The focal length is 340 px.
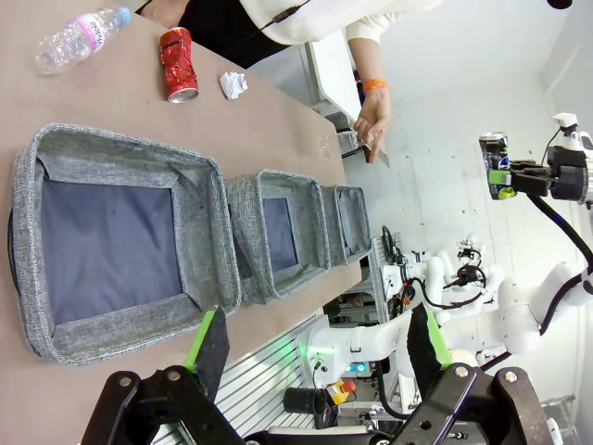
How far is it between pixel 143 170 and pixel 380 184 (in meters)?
3.575

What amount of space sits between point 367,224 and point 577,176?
0.750 metres

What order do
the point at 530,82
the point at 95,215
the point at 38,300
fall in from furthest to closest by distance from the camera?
the point at 530,82
the point at 95,215
the point at 38,300

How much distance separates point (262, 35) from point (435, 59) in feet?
8.278

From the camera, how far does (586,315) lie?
2599 millimetres

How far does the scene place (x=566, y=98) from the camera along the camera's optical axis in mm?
2289

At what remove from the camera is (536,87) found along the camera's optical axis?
2.743m

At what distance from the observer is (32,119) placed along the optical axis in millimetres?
282

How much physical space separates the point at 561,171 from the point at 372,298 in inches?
85.71

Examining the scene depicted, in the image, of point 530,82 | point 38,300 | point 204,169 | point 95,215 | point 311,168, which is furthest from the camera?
point 530,82

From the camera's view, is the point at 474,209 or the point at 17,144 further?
the point at 474,209

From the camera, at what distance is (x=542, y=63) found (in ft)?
7.848

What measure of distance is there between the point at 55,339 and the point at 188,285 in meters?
0.221

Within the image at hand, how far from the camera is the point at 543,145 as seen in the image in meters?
2.816

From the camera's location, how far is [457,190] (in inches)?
132.37

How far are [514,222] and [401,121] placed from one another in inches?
66.27

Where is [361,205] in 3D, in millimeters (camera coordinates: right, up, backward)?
(202, 76, -1111)

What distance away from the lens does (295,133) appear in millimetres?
910

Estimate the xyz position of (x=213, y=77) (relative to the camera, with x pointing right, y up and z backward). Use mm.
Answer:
(-176, 301, -611)

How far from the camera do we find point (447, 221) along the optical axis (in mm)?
3449

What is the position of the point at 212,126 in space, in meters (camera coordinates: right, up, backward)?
(-0.165, 0.188, -0.591)

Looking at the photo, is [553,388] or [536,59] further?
[553,388]

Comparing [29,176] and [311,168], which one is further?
[311,168]
